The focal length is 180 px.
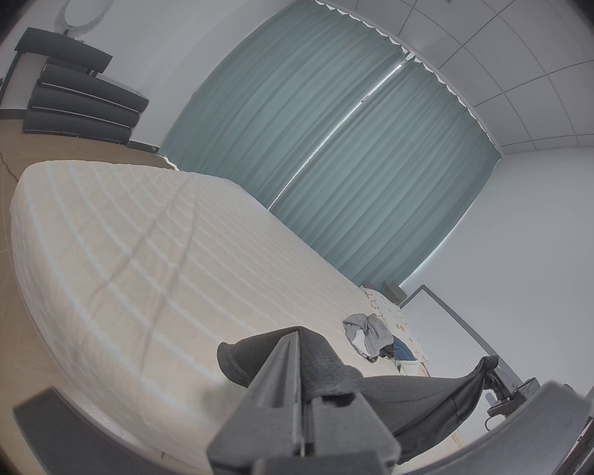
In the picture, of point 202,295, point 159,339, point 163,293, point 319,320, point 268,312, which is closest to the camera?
point 159,339

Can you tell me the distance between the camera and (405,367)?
674 millimetres

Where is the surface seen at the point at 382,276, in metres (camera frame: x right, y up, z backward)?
(0.966, -0.432, -1.875)

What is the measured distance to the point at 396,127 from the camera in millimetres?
1531

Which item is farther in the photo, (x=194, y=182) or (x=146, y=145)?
(x=146, y=145)

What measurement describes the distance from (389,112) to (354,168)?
731 millimetres

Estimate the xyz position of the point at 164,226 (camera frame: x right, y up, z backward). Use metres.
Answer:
(-0.380, 0.036, -0.449)

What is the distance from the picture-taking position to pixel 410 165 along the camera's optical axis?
62.82 inches

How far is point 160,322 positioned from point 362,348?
2.279ft

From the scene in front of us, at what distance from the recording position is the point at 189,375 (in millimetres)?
215

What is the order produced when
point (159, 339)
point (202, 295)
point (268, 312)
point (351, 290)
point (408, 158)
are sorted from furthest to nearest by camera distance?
point (408, 158) → point (351, 290) → point (268, 312) → point (202, 295) → point (159, 339)

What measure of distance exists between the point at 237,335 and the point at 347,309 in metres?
0.741

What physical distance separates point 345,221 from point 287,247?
90.7cm

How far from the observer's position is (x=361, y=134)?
159.4 cm

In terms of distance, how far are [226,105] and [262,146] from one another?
661 mm

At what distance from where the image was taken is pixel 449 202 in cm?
161.0

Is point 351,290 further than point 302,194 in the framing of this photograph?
No

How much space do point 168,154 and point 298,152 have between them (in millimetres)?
1594

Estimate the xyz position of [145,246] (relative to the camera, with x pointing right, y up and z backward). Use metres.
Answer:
(-0.357, -0.017, -0.347)

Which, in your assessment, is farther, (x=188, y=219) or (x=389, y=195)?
(x=389, y=195)

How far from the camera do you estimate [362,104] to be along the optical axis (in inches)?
59.90

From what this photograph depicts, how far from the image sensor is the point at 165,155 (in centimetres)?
181.1

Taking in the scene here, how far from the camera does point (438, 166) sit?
5.086 ft
